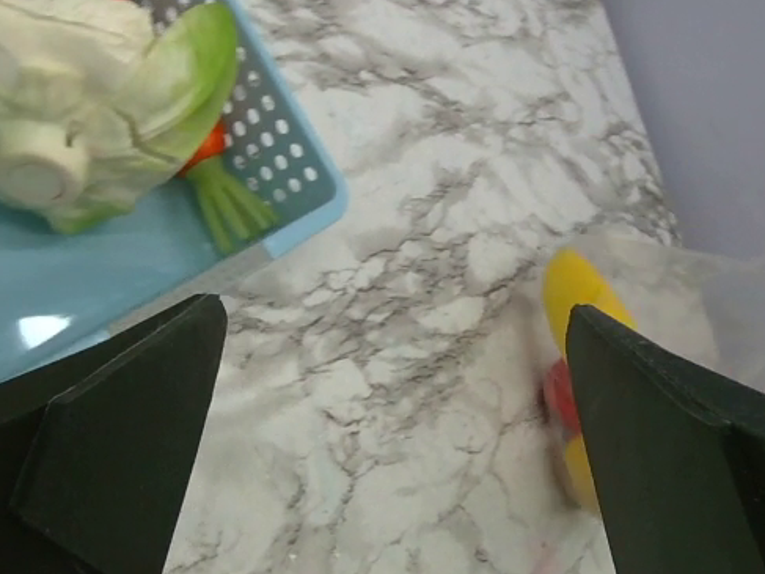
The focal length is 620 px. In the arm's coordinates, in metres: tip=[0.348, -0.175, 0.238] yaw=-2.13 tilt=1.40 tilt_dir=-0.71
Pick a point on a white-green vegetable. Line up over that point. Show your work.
White-green vegetable: at (58, 93)
Spot straight below the gripper: (114, 436)
Error right in the picture: about -0.074 m
Error up in the picture: about 0.105 m
Picture right, in the arm's axes = (cos(yaw), sin(yaw)) = (cos(-2.13), sin(-2.13)) = (-0.531, -0.848)
Picture up, in the arm's axes = (-sin(yaw), cos(yaw)) = (0.848, -0.531)
Move = error right * picture right + error up * picture up = -0.074 * (-0.531, -0.848) + 0.105 * (0.848, -0.531) = (0.128, 0.007) m
New position = tip + move = (0.348, -0.175) + (0.128, 0.007) = (0.476, -0.168) m
Distance to move = sqrt(0.128^2 + 0.007^2) = 0.128 m
Already lined up (within 0.02 m)? 0.128 >= 0.02, so no
